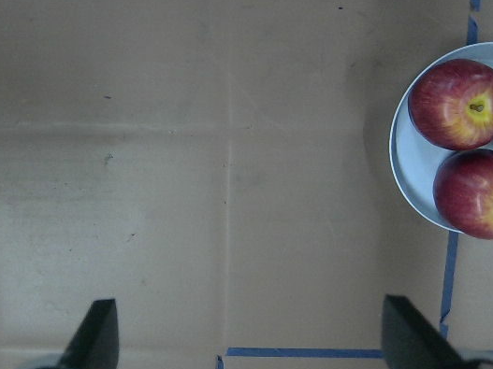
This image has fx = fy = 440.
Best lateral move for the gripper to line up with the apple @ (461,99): right.
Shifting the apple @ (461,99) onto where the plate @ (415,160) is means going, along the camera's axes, 0.6cm left, 5.1cm down and 6.8cm forward.
